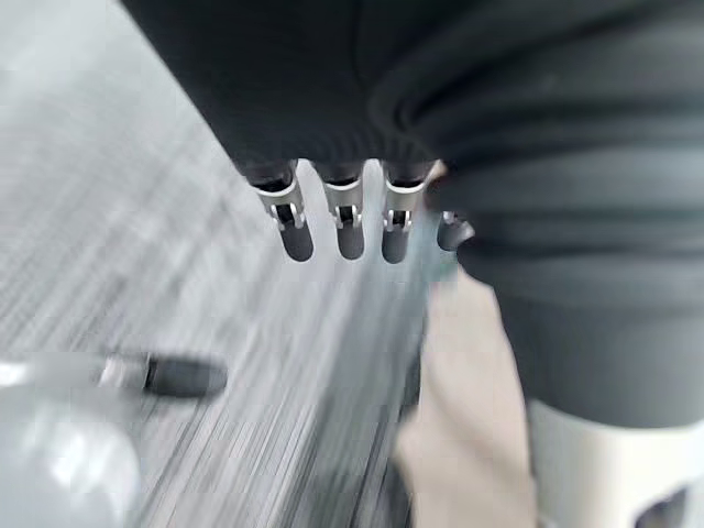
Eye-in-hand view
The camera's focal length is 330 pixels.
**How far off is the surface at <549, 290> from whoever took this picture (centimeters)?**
6.7 centimeters from the camera.

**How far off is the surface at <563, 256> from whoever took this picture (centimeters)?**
6.3 centimeters from the camera.

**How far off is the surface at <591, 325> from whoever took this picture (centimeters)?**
7.1 centimeters from the camera.

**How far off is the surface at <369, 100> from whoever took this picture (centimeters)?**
6.5 centimeters from the camera.

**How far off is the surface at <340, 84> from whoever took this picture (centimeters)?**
6.4 centimeters from the camera.

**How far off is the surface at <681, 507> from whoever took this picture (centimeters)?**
16.9 centimeters from the camera.

